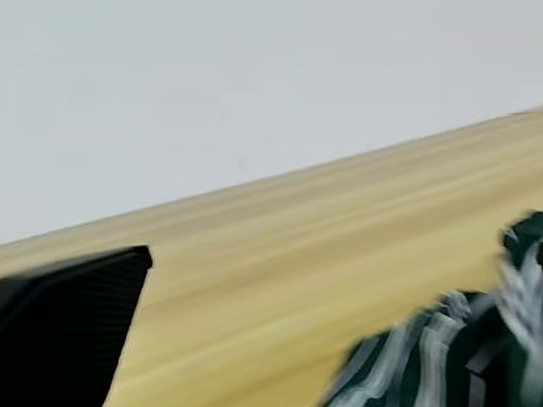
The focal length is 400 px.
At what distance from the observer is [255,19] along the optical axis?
585 mm

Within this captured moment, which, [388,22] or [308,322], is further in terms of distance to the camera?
[388,22]

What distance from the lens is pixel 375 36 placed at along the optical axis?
631 millimetres

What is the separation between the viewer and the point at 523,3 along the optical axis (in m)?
0.68

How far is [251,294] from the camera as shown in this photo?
321 millimetres

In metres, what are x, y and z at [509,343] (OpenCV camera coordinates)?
(0.113, 0.067, 0.175)

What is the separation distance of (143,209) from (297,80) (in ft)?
0.98

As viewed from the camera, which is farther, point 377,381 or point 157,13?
point 157,13

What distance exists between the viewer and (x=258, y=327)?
0.28m

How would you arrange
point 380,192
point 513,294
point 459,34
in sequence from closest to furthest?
1. point 513,294
2. point 380,192
3. point 459,34

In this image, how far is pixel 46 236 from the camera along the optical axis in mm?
572

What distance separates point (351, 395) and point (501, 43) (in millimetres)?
720

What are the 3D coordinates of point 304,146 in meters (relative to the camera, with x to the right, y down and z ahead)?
(0.054, -0.092, 0.653)

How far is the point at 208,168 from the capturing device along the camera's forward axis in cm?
62.0

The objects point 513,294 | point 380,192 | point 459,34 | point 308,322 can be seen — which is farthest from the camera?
point 459,34

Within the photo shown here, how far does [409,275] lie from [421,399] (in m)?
0.14

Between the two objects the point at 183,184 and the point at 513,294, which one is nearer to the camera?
the point at 513,294

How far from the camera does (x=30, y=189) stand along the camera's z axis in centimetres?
56.6

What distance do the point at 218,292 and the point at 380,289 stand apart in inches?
5.26

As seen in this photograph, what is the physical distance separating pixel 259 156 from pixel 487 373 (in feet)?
1.65

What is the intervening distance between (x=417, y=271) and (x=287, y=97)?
0.40 m

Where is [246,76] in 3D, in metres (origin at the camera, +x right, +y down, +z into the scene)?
(-0.034, -0.182, 0.602)

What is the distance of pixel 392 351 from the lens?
0.21 m
